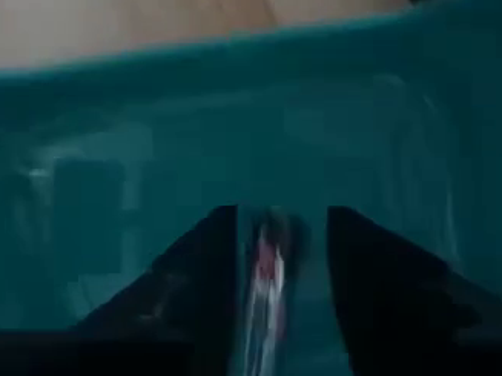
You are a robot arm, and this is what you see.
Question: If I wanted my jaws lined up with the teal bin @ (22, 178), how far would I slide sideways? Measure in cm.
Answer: I'd say 6.5 centimetres to the left.

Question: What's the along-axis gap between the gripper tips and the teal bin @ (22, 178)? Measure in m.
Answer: Estimated 0.024 metres.

